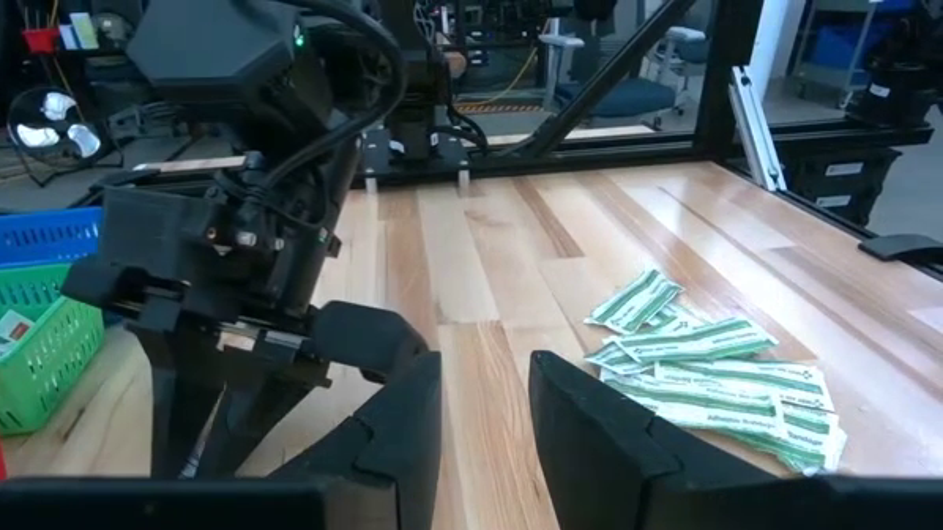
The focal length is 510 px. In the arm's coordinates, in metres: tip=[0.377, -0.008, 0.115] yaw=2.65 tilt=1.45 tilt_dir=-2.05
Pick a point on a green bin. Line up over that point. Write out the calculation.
Green bin: pixel (37, 373)
Where the gripper would land: below the picture
Gap right in the picture ≈ -0.235 m
Gap up in the picture ≈ 0.128 m
Picture right, in the arm's axes = (cos(yaw), sin(yaw)) = (cos(2.65), sin(2.65)) = (-0.882, 0.472)
Picture up, in the arm's axes = (-sin(yaw), cos(yaw)) = (-0.472, -0.882)
Move = gap right · picture right + gap up · picture up = -0.235 · (-0.882, 0.472) + 0.128 · (-0.472, -0.882) = (0.147, -0.224) m
Goal = tip + move = (0.377, -0.008) + (0.147, -0.224) = (0.524, -0.232) m
Length of the move = √(0.147² + (-0.224)²) = 0.268 m
Lined up before the move (within 0.02 m)? 0.268 ≥ 0.02, so no
